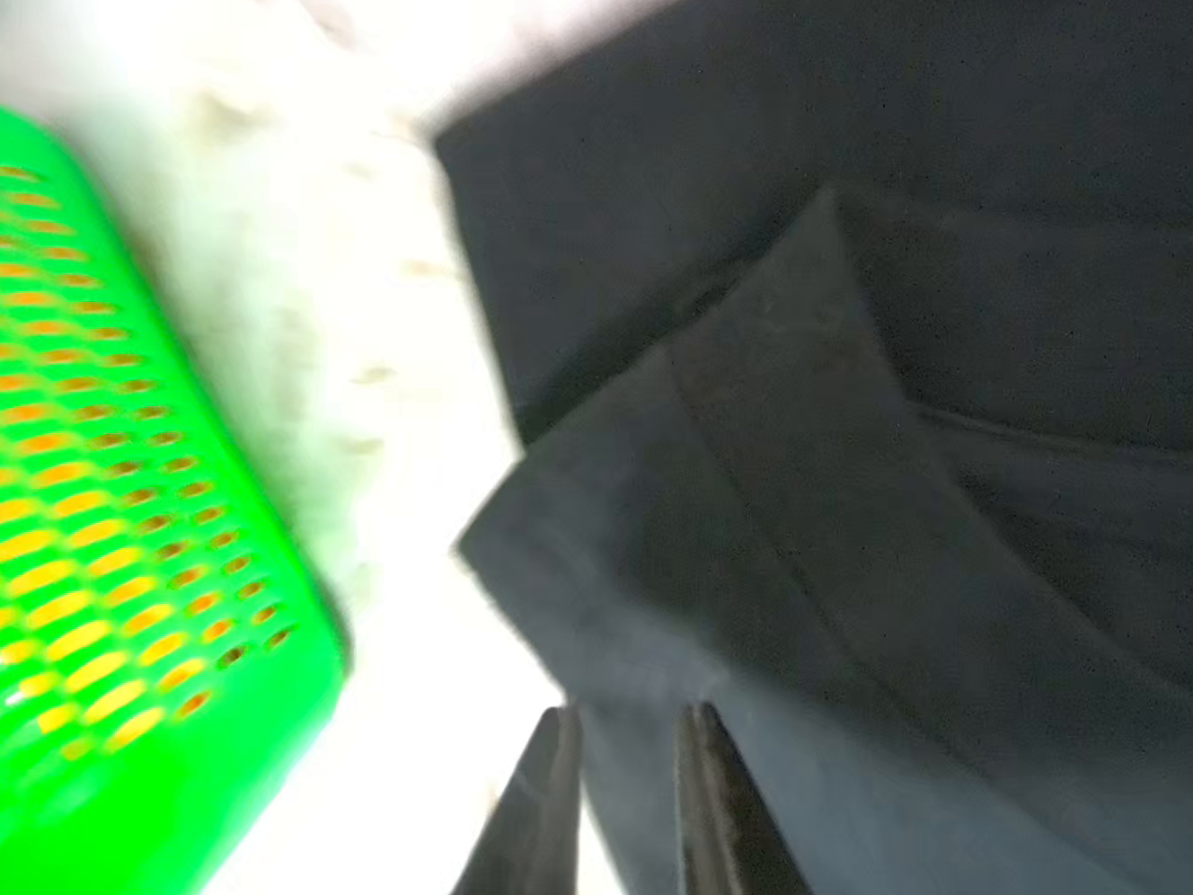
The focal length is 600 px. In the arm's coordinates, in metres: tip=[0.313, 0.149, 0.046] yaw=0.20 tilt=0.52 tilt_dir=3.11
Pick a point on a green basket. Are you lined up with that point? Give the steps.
Green basket: pixel (65, 651)
Going straight down, the gripper lands at: (678, 665)
Gap right in the image ~ -0.119 m
Gap up in the image ~ -0.013 m, ignoring height (the point only appears above the landing spot because of the viewpoint)
Image right, in the arm's axes = (cos(yaw), sin(yaw)) = (cos(0.20), sin(0.20)) = (0.980, 0.199)
Image up, in the arm's axes = (-sin(yaw), cos(yaw)) = (-0.199, 0.980)
Move = gap right * image right + gap up * image up = -0.119 * (0.980, 0.199) + (-0.013) * (-0.199, 0.980) = (-0.114, -0.036) m
New position = tip + move = (0.313, 0.149) + (-0.114, -0.036) = (0.199, 0.113) m
Length of the move = sqrt((-0.114)**2 + (-0.036)**2) = 0.120 m
Lined up (within 0.02 m)? 0.120 >= 0.02, so no
